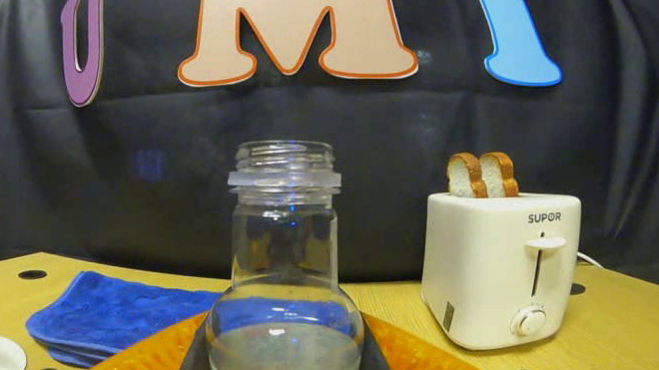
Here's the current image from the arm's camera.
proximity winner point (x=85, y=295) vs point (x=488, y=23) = point (x=85, y=295)
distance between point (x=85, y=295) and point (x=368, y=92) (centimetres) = 49.8
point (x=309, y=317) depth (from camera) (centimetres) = 10.0
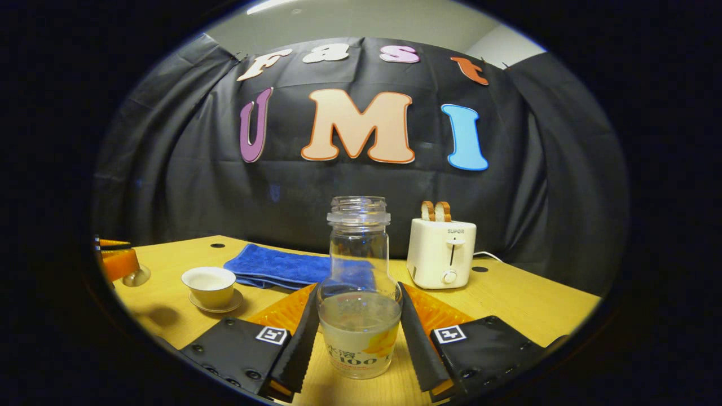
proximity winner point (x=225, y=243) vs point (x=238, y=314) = point (x=238, y=314)
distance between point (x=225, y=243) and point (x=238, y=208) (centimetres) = 17.7
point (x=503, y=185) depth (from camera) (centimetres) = 51.2
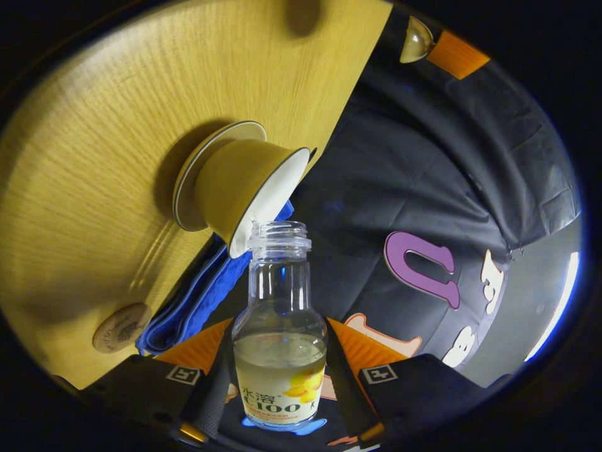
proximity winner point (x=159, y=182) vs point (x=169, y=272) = point (x=159, y=182)
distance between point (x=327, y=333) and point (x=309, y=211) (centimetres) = 54.7
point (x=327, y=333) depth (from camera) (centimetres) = 10.9
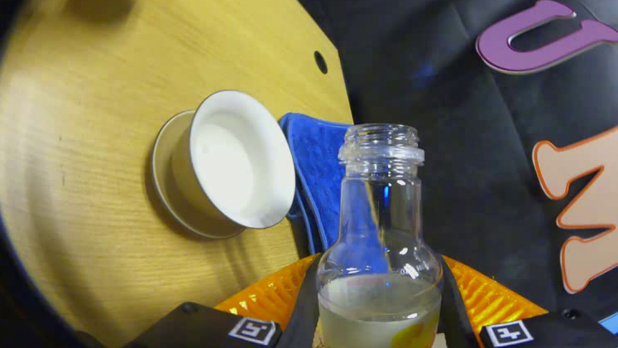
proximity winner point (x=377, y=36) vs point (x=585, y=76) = point (x=585, y=76)
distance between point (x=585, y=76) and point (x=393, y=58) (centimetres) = 48.4
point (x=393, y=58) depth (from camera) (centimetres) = 59.6
